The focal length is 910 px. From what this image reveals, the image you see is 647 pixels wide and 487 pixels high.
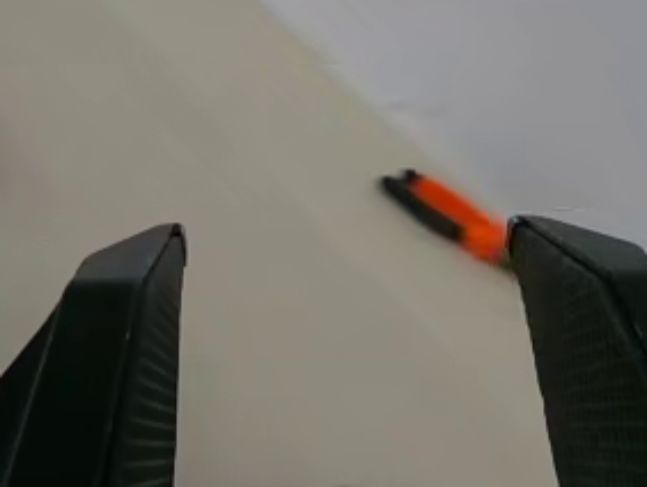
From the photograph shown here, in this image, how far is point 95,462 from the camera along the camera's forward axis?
0.209 feet

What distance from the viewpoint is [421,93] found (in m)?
0.72

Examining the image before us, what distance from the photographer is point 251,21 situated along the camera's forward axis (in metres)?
0.82

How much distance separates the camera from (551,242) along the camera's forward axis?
0.311 feet

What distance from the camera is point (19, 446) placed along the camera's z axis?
6.5cm

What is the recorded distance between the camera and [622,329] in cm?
7.6

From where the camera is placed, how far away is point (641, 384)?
7.3cm

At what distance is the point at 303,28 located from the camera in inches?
31.02
